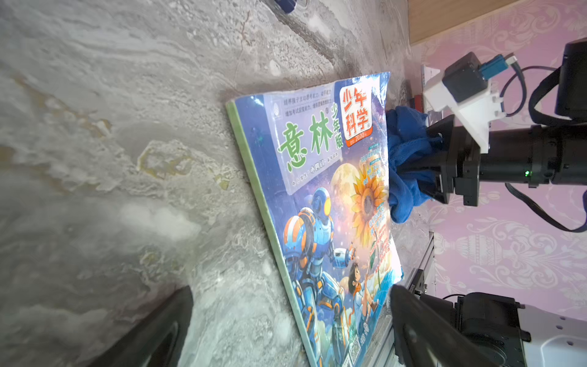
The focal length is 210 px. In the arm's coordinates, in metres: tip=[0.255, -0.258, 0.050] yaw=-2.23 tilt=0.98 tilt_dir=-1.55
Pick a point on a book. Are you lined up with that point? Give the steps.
Book: pixel (310, 135)
Going straight down, the gripper lands at: (241, 276)
Gap right in the image ~ 0.049 m
Gap up in the image ~ 0.086 m
Image right, in the arm's axes = (cos(yaw), sin(yaw)) = (cos(-2.23), sin(-2.23)) = (-0.612, -0.790)
Image up, in the arm's axes = (-sin(yaw), cos(yaw)) = (0.790, -0.612)
Move = gap right * image right + gap up * image up = 0.049 * (-0.612, -0.790) + 0.086 * (0.790, -0.612) = (0.038, -0.091) m
Target = tip + move = (0.255, -0.258) + (0.038, -0.091) = (0.293, -0.349) m
Distance to move = sqrt(0.038**2 + (-0.091)**2) = 0.099 m
Lined up (within 0.02 m)? 0.099 >= 0.02, so no
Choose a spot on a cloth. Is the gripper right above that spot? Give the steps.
Cloth: pixel (410, 144)
Going straight down, the gripper lands at: (241, 276)
Gap right in the image ~ 0.242 m
Gap up in the image ~ 0.110 m
Image right, in the arm's axes = (cos(yaw), sin(yaw)) = (cos(-2.23), sin(-2.23)) = (-0.612, -0.790)
Image up, in the arm's axes = (-sin(yaw), cos(yaw)) = (0.790, -0.612)
Move = gap right * image right + gap up * image up = 0.242 * (-0.612, -0.790) + 0.110 * (0.790, -0.612) = (-0.061, -0.259) m
Target = tip + move = (0.255, -0.258) + (-0.061, -0.259) = (0.194, -0.517) m
Distance to move = sqrt((-0.061)**2 + (-0.259)**2) = 0.266 m
Lined up (within 0.02 m)? 0.266 >= 0.02, so no
